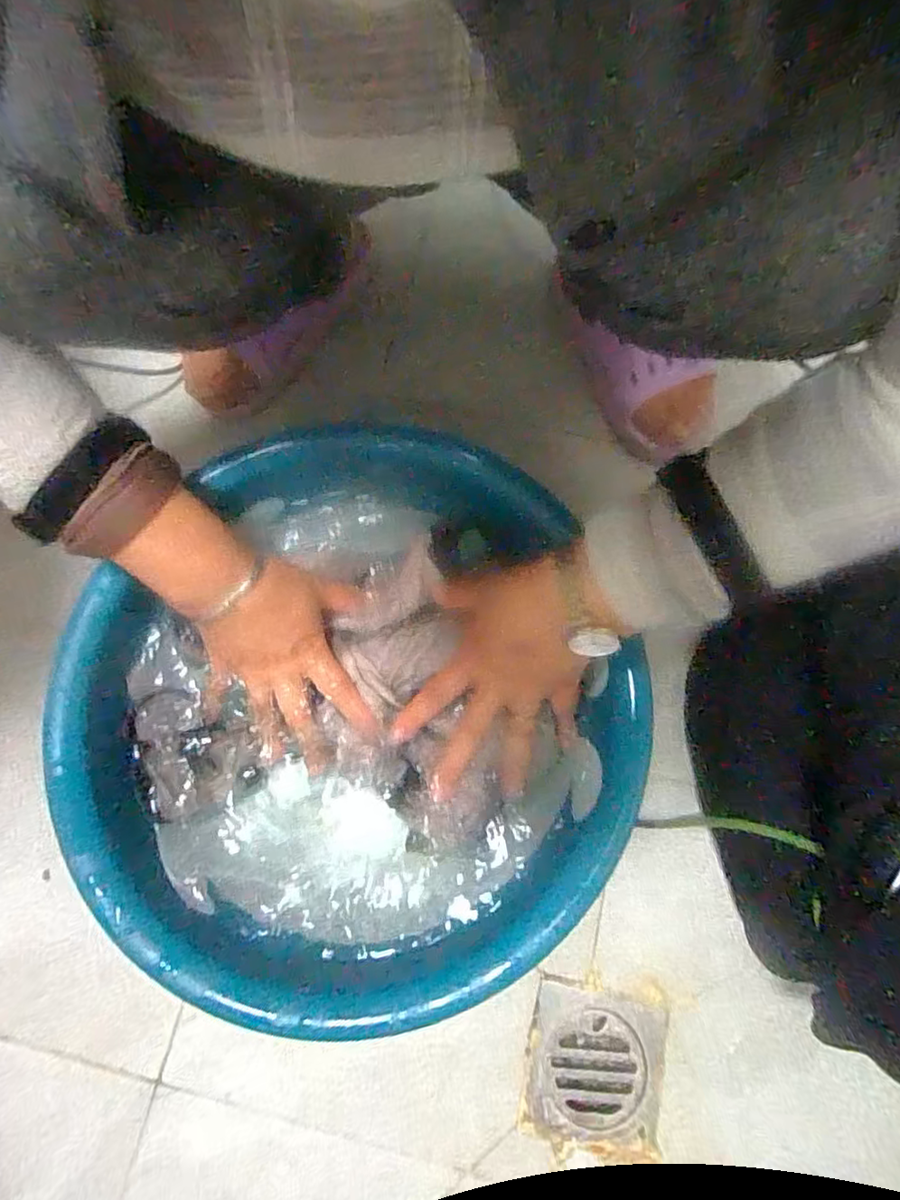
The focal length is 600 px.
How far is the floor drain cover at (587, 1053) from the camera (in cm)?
43.9
